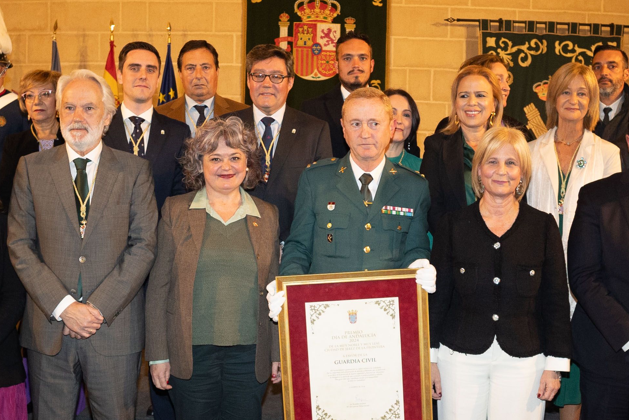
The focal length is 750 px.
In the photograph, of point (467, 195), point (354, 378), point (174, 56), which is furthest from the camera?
point (174, 56)

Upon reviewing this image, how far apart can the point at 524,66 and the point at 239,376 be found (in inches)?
212

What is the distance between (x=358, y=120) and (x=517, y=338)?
97 centimetres

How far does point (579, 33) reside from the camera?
24.0 feet

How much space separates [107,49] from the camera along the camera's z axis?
7155mm

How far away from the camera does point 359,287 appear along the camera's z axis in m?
2.68

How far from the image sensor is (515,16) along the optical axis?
7.31 m

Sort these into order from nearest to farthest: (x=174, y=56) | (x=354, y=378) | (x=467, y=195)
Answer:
(x=354, y=378) < (x=467, y=195) < (x=174, y=56)

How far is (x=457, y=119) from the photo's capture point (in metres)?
3.35

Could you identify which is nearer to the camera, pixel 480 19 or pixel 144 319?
pixel 144 319

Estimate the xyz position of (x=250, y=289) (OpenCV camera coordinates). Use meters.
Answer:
(-0.24, 0.29, 2.81)

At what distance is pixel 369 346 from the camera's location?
2.70m

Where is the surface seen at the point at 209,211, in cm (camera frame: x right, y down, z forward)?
(-40, 0, 284)

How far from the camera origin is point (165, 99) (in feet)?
20.5

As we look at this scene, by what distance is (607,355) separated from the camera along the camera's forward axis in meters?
2.83

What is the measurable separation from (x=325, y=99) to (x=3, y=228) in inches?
76.1

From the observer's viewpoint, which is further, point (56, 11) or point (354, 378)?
point (56, 11)

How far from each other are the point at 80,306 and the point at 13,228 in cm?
42

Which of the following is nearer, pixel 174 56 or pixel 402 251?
pixel 402 251

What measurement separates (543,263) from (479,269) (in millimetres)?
240

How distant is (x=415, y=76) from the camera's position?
7.32m

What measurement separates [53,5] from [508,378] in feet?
19.7

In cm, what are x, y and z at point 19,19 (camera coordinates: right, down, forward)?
(-282, -182, 713)
